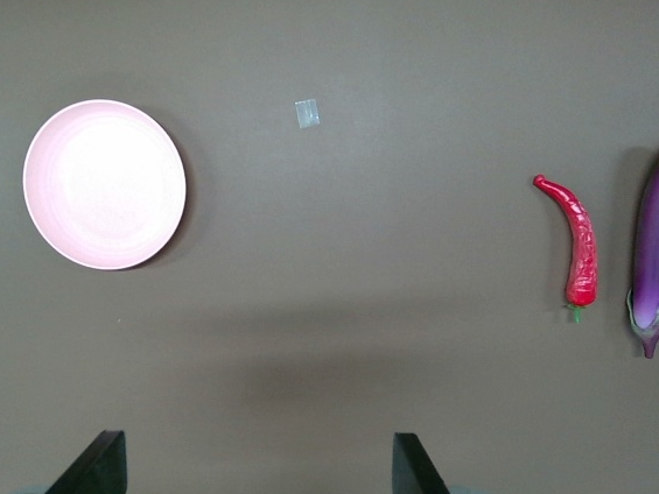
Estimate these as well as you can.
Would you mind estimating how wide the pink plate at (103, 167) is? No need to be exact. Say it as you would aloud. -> twenty centimetres
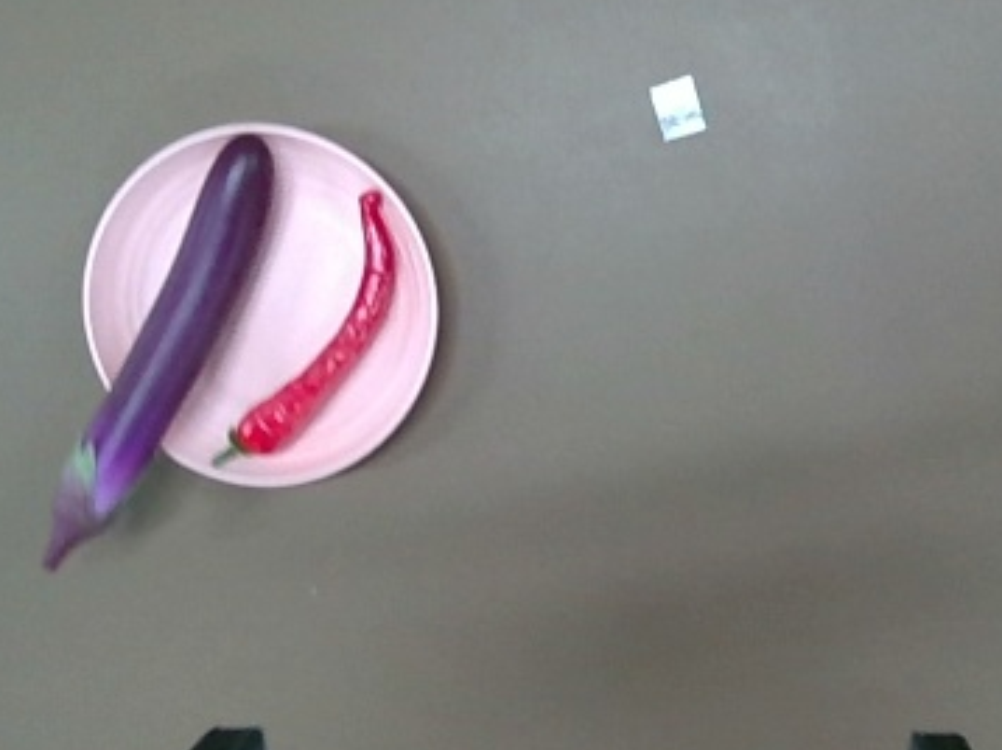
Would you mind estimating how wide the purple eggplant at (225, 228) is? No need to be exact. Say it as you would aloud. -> four centimetres
